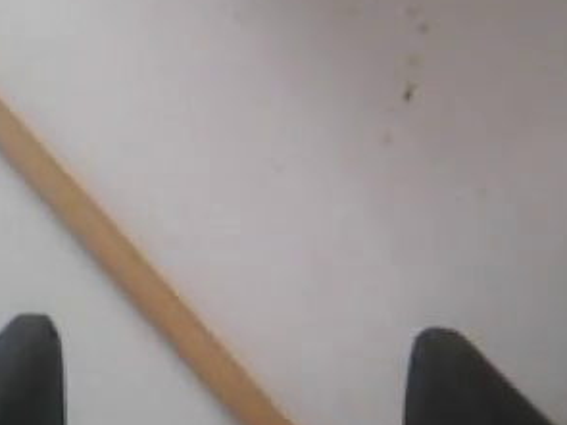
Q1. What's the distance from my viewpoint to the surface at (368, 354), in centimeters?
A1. Around 18.9 cm.

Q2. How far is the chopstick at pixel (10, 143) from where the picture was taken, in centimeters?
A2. 19.3 cm or so.

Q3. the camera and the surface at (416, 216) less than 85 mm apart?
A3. no

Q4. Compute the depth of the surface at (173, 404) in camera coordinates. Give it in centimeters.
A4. 18.4 cm or so.

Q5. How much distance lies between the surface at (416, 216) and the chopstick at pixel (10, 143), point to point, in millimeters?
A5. About 85 mm.

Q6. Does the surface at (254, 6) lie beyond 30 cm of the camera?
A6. no

